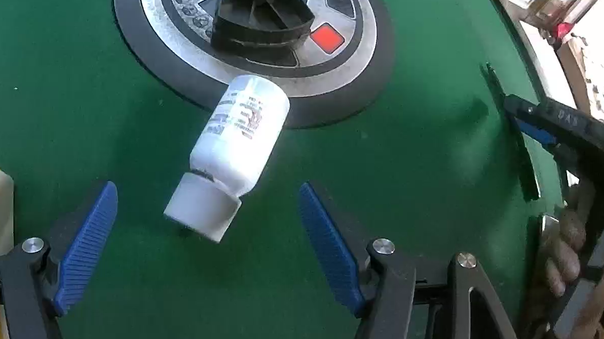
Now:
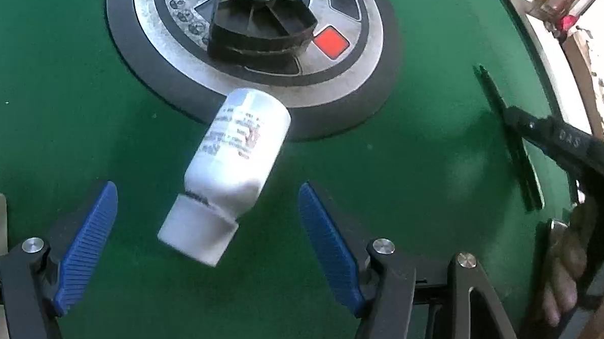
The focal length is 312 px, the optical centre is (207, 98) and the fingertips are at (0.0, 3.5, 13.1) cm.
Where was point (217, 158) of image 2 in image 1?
[222, 137]
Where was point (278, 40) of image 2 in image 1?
[278, 32]
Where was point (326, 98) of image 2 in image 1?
[322, 89]
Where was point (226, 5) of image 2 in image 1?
[229, 0]
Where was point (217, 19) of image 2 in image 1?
[220, 12]
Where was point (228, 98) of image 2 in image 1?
[231, 85]
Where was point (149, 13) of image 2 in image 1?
[155, 7]
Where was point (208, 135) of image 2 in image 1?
[213, 118]
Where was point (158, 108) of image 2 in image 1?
[164, 95]
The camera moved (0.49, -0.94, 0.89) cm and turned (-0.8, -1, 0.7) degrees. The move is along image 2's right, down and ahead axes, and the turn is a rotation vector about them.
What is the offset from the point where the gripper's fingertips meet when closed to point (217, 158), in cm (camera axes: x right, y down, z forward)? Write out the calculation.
In image 1: (222, 137)
Lens distortion: small
Corrected for the turn = (222, 137) rotated by (0.8, 1, -0.7) degrees = (228, 132)
Shift in y = 132 − 158 = -26 px
Pixels from centre = 132 − 98 = 34 px
Depth = (focal length × move down − pixels from centre × move ahead) ÷ shift = (312 × (-0.94) − 34 × 0.89) ÷ (-26) = (-293.28 − 30.26) ÷ (-26) = -323.54 ÷ (-26) = 12.4 cm
Right of the camera = (x − centre x) × depth ÷ focal length = (217 − 207) × 12.4 ÷ 312 = 0.4 cm
Down from the camera = (y − centre y) × depth ÷ focal length = (158 − 98) × 12.4 ÷ 312 = 2.4 cm
From the fingertips = (right, down, depth) − fingertips = (0.4, 2.4, 12.4) − (0.0, 3.5, 13.1) = (0.4, -1.1, -0.7) cm
Would closing now pinch that exact spot? maybe
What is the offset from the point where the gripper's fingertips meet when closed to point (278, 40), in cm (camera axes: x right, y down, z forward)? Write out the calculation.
In image 1: (278, 32)
Lens distortion: small
Corrected for the turn = (278, 32) rotated by (0.8, 1, -0.7) degrees = (283, 26)
Shift in y = 26 − 40 = -14 px
Pixels from centre = 26 − 98 = -72 px
Depth = (focal length × move down − pixels from centre × move ahead) ÷ shift = (312 × (-0.94) − (-72) × 0.89) ÷ (-14) = (-293.28 − (-64.08)) ÷ (-14) = -229.2 ÷ (-14) = 16.4 cm
Right of the camera ≈ 3.9 cm
Down from the camera ≈ -3.2 cm
From the fingertips = (right, down, depth) − fingertips = (3.9, -3.2, 16.4) − (0.0, 3.5, 13.1) = (3.9, -6.7, 3.3) cm
Would closing now pinch that exact spot? no
